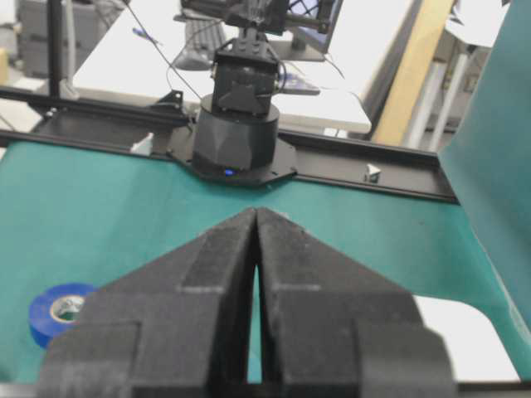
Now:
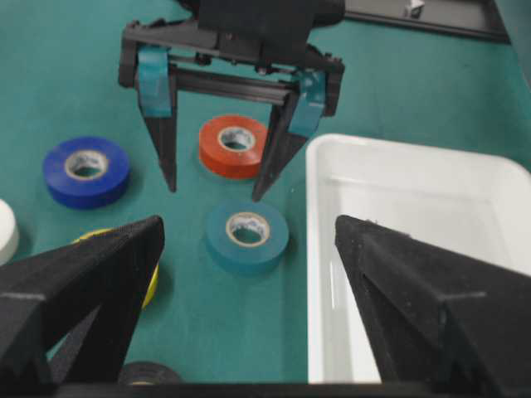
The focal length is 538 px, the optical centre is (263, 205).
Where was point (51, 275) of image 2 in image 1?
on the gripper
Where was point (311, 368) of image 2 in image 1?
out of view
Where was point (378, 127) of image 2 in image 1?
hidden
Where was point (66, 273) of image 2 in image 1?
on the gripper
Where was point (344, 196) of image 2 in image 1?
hidden
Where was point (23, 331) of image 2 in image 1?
on the gripper
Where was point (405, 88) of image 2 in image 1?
[367, 241]
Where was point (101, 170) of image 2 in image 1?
hidden
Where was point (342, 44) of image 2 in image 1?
[309, 203]
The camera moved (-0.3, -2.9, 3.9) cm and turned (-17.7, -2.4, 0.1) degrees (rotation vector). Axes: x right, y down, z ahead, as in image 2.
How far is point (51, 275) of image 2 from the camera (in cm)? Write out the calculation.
Same point in image 1: it moves with the camera, so can't triangulate
Estimated depth ~ 9.8 cm
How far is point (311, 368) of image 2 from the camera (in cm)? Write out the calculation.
Same point in image 1: out of view, so can't triangulate
Estimated depth ~ 34.7 cm
